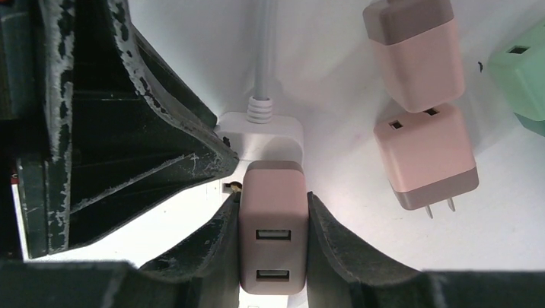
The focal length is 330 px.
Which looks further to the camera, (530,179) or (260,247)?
(530,179)

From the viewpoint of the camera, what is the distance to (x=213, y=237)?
9.4 cm

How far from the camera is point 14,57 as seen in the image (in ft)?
0.210

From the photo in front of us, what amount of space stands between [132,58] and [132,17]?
0.384 ft

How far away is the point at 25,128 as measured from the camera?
0.075m

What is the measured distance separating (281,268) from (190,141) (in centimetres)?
5.9

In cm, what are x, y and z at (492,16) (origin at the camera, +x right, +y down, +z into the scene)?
(10.6, -6.7, 15.7)

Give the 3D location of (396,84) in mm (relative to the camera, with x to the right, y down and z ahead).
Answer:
(54, -30, 142)

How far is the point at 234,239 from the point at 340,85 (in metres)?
0.107

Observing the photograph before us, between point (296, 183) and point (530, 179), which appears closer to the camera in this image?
point (296, 183)

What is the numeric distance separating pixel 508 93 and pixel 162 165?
0.549 feet

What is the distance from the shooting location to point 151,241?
0.224 metres

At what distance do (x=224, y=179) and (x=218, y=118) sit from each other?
3.6 centimetres

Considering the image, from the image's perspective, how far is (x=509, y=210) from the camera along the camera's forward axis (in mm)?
199

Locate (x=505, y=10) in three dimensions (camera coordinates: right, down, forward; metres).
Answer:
(0.112, -0.069, 0.156)

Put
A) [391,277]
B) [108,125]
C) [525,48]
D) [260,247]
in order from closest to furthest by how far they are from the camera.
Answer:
[391,277], [108,125], [260,247], [525,48]

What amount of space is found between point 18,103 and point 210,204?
0.146 m

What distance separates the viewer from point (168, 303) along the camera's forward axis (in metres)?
0.046

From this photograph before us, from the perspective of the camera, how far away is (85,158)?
0.100 metres

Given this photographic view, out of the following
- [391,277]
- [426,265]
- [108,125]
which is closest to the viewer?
[391,277]

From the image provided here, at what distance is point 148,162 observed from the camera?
116 millimetres

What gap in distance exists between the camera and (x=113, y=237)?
22.4cm

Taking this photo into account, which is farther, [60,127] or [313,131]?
[313,131]
